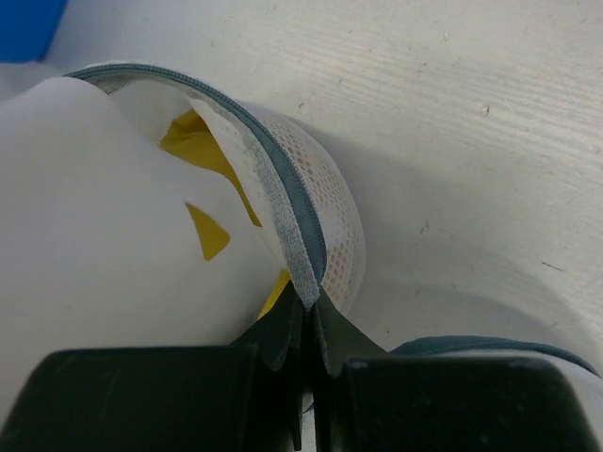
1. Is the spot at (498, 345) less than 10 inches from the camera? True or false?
true
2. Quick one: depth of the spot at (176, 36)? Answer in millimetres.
251 millimetres
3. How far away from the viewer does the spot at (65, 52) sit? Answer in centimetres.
30.5 centimetres
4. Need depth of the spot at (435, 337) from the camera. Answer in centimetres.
20.8 centimetres
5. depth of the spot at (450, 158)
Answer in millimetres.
188 millimetres
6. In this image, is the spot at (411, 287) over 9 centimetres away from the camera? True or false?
true
